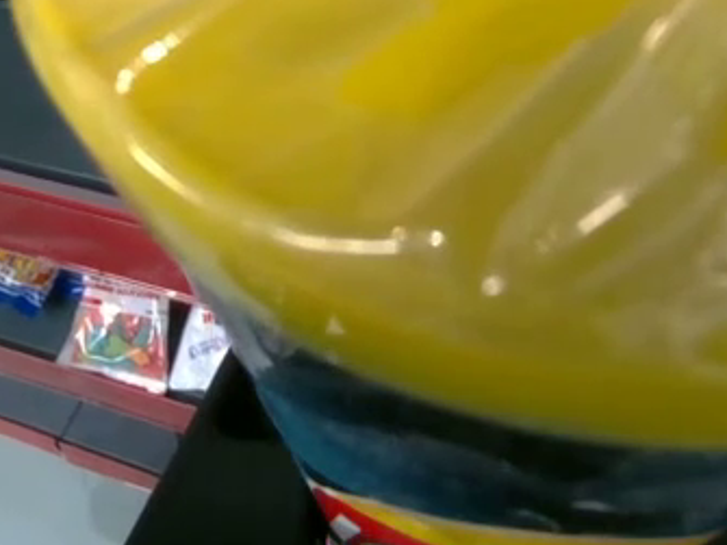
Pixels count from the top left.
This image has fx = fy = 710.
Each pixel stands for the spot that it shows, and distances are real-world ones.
From point 135,315 to point 66,174 it is 44 cm.
From point 85,431 to point 72,483 it is 9 cm.
From point 92,220 to point 126,507 it is 95 cm.
The distance between the lens and point 72,483 is 117 cm.
Between point 92,220 and point 135,315, the more distant from the lens is point 135,315.
From the camera's viewpoint, the closer of point 85,431 and point 66,174 is point 66,174.
Looking through the camera, point 126,507 is about 114 cm away.
